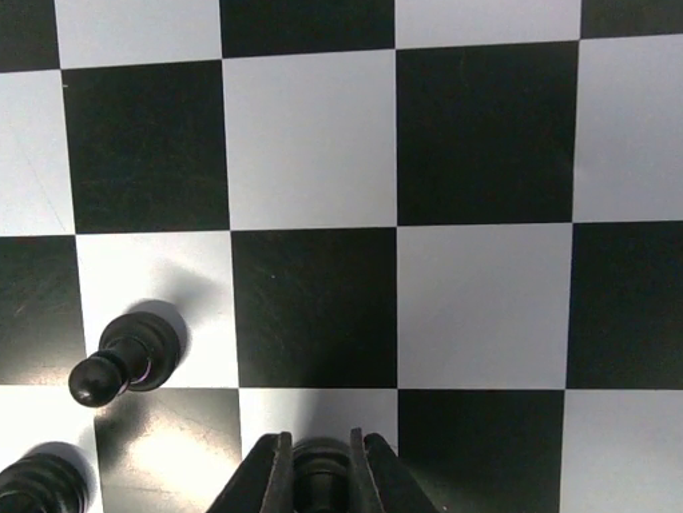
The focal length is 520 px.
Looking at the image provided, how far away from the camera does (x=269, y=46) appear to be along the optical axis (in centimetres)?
9.5

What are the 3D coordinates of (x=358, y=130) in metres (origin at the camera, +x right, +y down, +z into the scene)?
(0.003, -0.023, 0.097)

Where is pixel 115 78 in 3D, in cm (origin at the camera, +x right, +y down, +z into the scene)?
(-4.3, -3.4, 9.7)

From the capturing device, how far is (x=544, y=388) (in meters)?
0.10

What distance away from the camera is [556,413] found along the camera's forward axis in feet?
0.33

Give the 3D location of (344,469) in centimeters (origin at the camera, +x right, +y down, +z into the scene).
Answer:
(0.0, 3.9, 9.3)

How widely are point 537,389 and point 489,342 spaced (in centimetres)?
1.3

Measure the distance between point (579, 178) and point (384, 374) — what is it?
0.05m

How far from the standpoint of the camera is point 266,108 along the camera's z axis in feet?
0.32

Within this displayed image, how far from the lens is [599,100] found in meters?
0.10

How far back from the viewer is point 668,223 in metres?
0.10

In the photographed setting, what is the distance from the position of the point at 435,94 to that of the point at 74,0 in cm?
6.9

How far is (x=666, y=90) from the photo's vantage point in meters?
0.09

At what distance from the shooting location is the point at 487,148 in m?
0.10

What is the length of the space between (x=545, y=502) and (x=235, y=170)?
3.49 inches

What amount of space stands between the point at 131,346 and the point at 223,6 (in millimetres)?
64

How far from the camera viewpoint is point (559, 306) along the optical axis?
99 mm

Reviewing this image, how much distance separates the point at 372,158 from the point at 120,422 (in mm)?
74
